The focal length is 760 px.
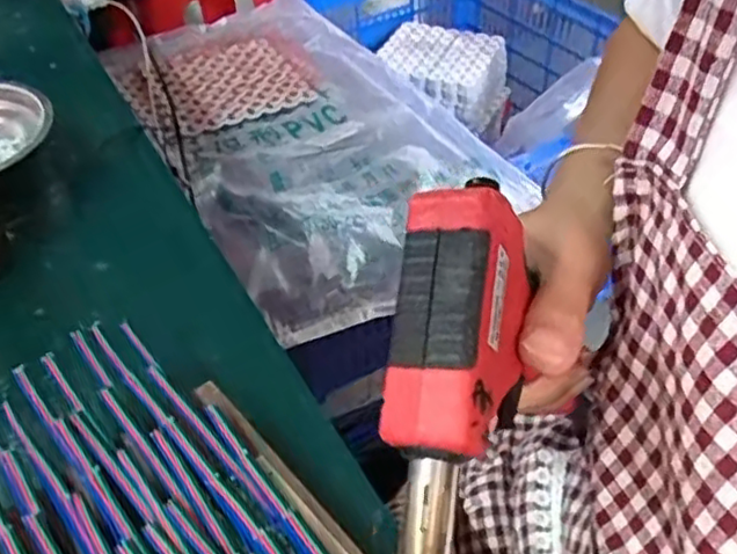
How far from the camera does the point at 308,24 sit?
4.420ft

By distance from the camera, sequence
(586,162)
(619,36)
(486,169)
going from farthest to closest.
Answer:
(486,169) → (619,36) → (586,162)

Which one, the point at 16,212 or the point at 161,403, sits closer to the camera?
the point at 161,403

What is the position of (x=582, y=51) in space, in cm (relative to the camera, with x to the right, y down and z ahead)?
(40.6, -42.8, 144.2)

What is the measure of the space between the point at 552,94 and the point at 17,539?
3.464 ft

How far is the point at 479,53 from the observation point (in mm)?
1452

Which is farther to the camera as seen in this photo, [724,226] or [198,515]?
[198,515]

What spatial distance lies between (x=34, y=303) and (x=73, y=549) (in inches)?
7.34

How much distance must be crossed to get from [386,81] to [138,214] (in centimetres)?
71.3

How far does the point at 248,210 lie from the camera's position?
3.009ft

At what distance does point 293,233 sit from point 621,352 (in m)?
0.610

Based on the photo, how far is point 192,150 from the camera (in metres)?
1.045

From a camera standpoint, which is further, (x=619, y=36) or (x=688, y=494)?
(x=619, y=36)

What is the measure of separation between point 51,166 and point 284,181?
485 millimetres

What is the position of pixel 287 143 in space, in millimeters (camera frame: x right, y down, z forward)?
(-113, -188, 1063)

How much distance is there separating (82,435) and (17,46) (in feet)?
1.566

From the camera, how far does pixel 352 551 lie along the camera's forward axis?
0.285m

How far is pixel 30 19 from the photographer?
2.241 feet

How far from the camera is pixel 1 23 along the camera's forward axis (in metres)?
0.678

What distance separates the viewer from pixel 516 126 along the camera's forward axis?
3.898ft

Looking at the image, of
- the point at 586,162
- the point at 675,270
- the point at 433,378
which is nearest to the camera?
the point at 433,378

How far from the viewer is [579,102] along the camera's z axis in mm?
1164

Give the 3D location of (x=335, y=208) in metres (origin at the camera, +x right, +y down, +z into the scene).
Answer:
(-0.040, -0.084, 0.926)
